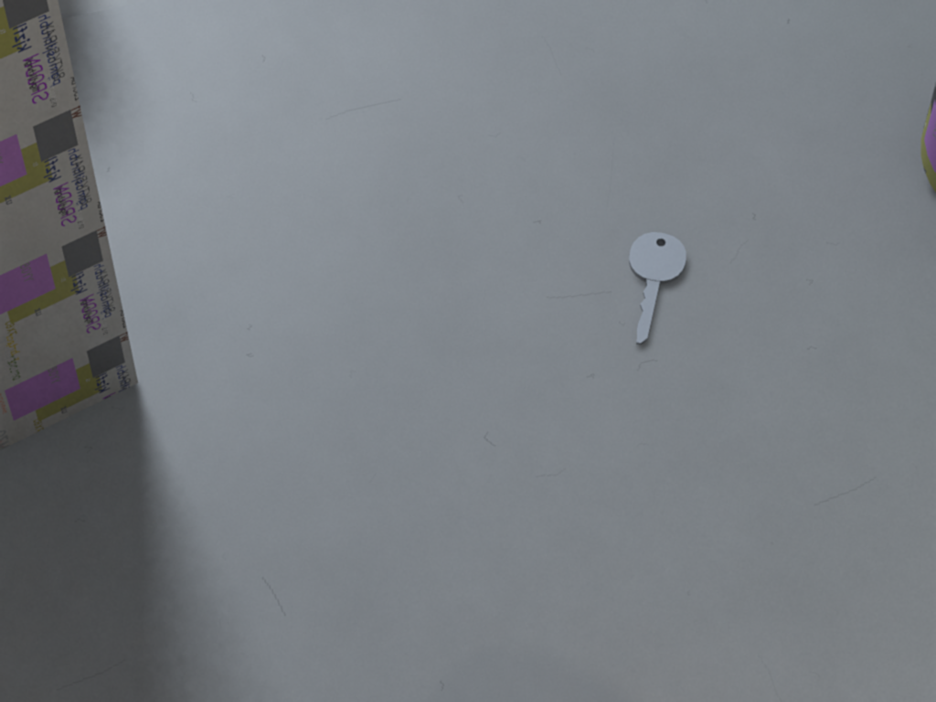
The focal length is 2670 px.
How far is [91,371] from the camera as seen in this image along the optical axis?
105.9 centimetres

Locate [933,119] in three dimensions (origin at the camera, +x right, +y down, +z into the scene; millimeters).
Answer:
(193, -96, 1107)

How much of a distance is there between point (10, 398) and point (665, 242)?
0.28 metres

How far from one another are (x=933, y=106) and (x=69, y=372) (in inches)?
14.58

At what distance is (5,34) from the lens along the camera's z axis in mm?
864

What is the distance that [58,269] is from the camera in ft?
3.25

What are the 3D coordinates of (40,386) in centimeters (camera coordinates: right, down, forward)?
(-16.7, 1.4, 104.8)

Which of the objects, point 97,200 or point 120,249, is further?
point 120,249

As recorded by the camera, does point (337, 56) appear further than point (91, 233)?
Yes

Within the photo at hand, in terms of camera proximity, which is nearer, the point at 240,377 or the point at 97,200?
the point at 97,200

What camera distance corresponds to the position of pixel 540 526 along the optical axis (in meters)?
1.05

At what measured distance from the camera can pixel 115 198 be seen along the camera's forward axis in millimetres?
1131

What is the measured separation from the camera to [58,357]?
1038 mm

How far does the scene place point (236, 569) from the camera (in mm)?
1045

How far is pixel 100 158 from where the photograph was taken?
114.1 centimetres

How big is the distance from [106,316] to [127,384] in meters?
0.06

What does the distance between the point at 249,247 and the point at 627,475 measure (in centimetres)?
18.8

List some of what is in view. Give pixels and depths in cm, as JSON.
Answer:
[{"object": "key", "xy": [654, 271], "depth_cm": 111.0}]
